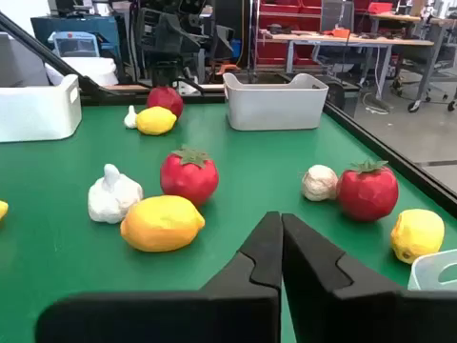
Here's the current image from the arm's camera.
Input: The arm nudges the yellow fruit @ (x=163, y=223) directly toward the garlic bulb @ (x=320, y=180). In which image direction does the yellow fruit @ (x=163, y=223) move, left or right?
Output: right
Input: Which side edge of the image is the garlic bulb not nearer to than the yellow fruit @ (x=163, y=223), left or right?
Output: left
